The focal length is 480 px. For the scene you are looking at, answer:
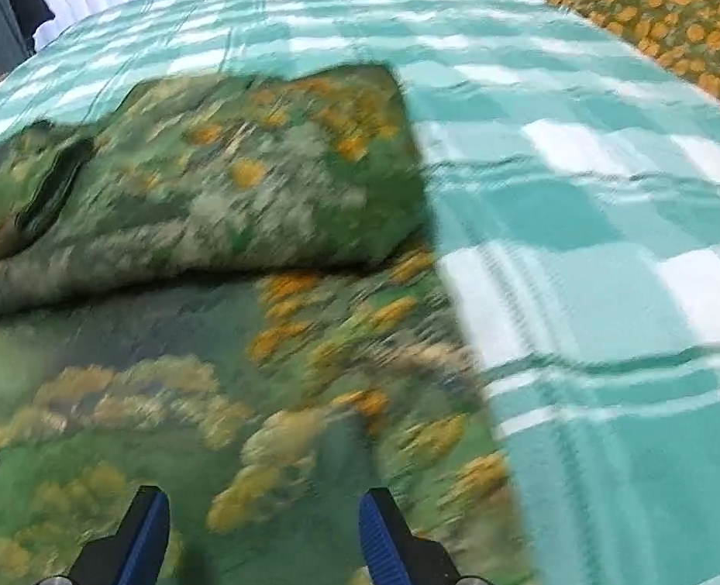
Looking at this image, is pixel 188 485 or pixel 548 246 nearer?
pixel 188 485

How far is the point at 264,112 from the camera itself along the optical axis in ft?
0.913

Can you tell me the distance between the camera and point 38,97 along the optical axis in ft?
2.017

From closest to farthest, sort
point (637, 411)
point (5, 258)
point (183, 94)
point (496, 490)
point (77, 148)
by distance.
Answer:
point (496, 490)
point (637, 411)
point (5, 258)
point (77, 148)
point (183, 94)

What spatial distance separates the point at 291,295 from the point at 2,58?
2.754 m

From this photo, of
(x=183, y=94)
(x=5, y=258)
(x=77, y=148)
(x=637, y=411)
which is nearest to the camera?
(x=637, y=411)

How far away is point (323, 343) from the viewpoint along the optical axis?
0.176m

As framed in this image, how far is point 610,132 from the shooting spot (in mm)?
376

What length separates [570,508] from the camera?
0.140 metres

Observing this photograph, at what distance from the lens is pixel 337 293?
0.661 feet

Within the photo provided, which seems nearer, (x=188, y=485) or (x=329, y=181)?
(x=188, y=485)

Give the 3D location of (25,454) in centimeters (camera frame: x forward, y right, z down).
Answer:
(13.0, -11.7, 5.5)

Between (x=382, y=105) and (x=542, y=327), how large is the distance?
17.1cm

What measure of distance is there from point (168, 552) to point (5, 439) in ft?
0.274

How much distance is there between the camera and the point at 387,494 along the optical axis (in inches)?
4.09

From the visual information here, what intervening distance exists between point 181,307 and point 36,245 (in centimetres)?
11.4

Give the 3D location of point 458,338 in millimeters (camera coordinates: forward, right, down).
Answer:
(173, 37, 16)

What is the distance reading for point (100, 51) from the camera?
2.594ft

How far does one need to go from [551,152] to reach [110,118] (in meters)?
0.387

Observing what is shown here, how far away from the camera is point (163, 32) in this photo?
2.625 ft

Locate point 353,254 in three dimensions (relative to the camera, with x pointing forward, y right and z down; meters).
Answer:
(0.209, -0.003, -0.017)

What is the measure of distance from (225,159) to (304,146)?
4.5 cm

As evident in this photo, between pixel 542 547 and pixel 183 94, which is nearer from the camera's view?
pixel 542 547
